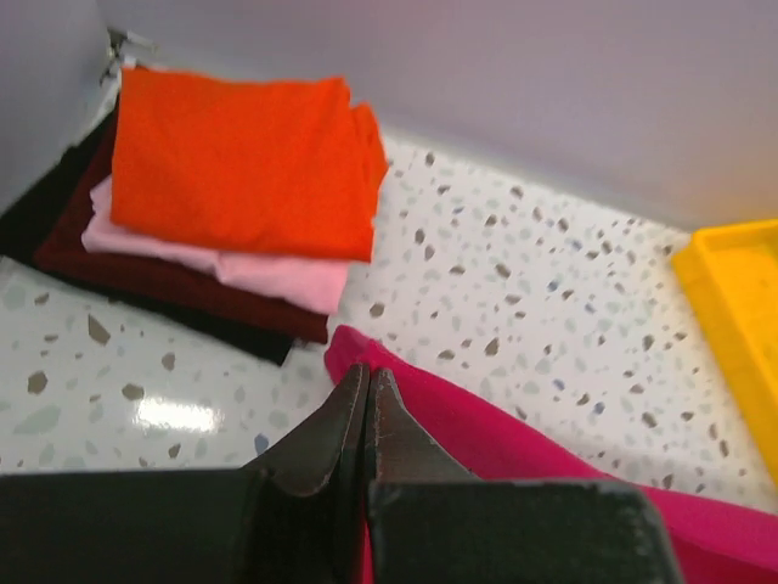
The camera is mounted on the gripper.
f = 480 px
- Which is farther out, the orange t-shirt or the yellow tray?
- The yellow tray is more distant.
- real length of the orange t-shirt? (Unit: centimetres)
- That's around 24.4 cm.
